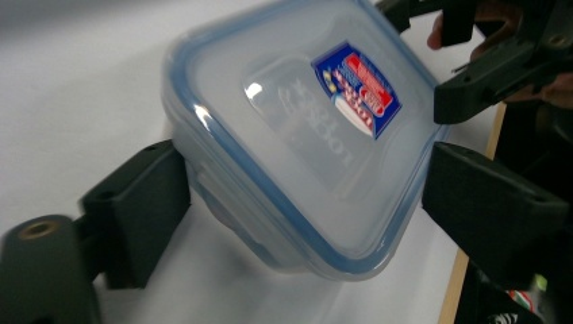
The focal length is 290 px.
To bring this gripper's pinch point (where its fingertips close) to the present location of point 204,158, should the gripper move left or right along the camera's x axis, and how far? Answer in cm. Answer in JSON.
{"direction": "left", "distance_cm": 3.3}

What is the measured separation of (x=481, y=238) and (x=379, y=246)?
0.027 metres

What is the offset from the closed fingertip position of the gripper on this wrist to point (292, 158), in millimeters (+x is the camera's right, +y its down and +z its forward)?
(-8, -3, -25)

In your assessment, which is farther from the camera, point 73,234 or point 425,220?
point 425,220

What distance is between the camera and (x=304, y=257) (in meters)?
0.083

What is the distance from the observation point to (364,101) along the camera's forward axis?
111 millimetres

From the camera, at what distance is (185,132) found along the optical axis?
0.273 feet

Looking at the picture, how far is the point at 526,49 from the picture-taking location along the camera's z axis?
0.119 metres

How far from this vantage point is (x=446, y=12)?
6.99 inches

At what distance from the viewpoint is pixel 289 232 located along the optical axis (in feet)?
0.264

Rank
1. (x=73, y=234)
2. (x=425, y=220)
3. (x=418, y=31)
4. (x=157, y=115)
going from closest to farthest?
(x=73, y=234)
(x=157, y=115)
(x=425, y=220)
(x=418, y=31)

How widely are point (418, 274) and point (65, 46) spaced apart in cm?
20.2

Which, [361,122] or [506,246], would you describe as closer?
[506,246]

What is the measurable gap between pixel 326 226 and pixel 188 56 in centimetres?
6.2

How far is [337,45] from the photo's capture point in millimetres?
118

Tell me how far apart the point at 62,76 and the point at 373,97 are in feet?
0.399

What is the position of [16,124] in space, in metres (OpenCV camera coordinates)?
(-0.093, -0.013, 0.100)

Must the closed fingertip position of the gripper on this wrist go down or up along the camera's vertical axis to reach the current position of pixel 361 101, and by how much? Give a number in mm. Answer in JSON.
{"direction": "up", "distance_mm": 25}

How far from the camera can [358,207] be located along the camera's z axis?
92 mm

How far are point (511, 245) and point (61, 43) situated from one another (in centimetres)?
16.7

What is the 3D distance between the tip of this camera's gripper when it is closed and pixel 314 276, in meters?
0.053

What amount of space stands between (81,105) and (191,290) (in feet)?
0.269

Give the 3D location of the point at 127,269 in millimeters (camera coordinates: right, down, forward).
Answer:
(-37, 25, 67)

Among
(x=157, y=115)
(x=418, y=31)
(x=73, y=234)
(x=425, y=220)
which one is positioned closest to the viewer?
(x=73, y=234)

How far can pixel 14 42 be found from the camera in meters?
0.110

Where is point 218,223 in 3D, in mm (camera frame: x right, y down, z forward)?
(-28, 25, 120)

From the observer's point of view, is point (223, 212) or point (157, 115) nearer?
point (223, 212)
